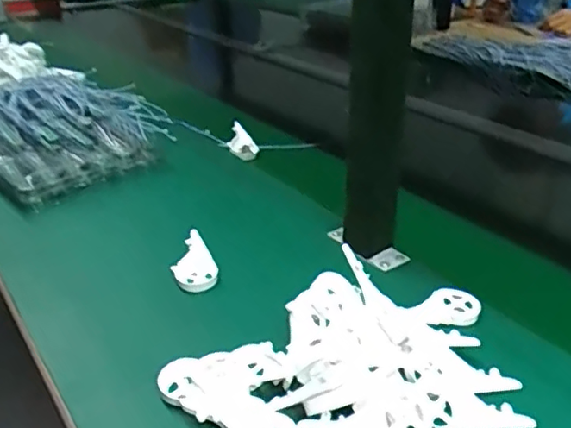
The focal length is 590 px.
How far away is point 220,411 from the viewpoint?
46.3cm

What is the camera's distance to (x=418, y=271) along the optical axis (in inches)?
26.40

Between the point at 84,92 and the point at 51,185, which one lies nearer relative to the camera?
the point at 51,185

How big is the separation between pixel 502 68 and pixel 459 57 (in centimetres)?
11.2

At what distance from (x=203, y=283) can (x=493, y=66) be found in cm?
91.8

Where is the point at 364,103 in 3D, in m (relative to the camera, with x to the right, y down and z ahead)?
(0.082, -0.115, 0.612)

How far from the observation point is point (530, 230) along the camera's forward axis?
113.8 cm

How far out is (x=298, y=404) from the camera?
0.460m

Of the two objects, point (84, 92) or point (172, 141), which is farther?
point (84, 92)

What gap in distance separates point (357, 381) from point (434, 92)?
5.136 feet

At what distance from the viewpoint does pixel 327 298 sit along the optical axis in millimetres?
539

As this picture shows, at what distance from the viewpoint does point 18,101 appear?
3.237 ft

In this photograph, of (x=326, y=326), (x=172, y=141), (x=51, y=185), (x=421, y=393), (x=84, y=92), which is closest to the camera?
(x=421, y=393)

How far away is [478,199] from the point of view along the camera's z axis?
3.431ft

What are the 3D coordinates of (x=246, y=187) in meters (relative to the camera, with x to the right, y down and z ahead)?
(-0.068, -0.046, 1.024)

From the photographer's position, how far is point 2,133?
0.953m

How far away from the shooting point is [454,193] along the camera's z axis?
3.278ft

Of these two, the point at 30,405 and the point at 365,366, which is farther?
the point at 30,405

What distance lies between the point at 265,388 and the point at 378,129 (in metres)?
0.304

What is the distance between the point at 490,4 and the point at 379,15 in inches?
54.05

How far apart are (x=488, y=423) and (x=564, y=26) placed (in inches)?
53.87

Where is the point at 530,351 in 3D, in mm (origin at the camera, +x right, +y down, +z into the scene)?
(217, 122, 520)

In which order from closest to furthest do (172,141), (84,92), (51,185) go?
(51,185)
(172,141)
(84,92)
